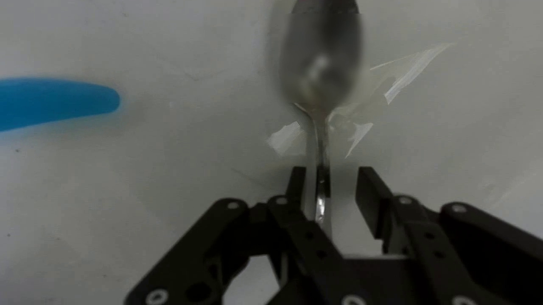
Who is nearer to the camera, pixel 137,79 or pixel 284,184?
Answer:
Pixel 137,79
what is distance of pixel 257,105 to the camera
Answer:
16.0 cm
Determine whether pixel 492,207 or pixel 245,81 is closer to the camera.
Answer:
Pixel 245,81
What's the z-distance of the silver spoon at 320,89 from the camera?
Answer:
16.1 cm
